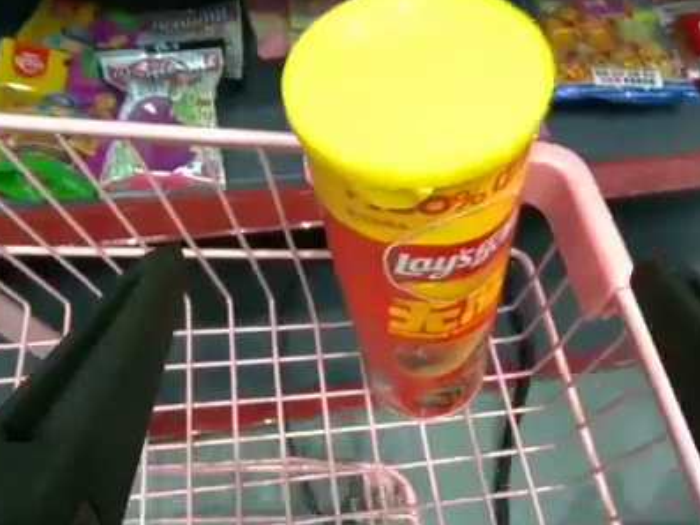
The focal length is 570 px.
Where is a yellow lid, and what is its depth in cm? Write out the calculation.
Location: (418, 69)
Edge pixels: (289, 121), (548, 52)
Size in the image = √((548 − 289)² + (121 − 52)²) = 268 px
True size ≈ 7.1 cm
Distance = focal length × true size / size in the image = 570 × 7.1 / 268 = 15.1 cm
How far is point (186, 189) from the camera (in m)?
0.499
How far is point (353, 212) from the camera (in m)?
0.160
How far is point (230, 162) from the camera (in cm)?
53.9
